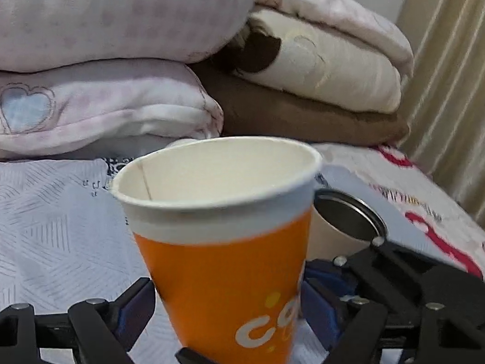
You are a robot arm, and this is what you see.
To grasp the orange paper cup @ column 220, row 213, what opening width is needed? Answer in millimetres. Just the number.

63

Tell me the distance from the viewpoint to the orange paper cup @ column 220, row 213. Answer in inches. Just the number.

4.0

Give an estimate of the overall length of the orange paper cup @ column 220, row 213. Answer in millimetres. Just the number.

95

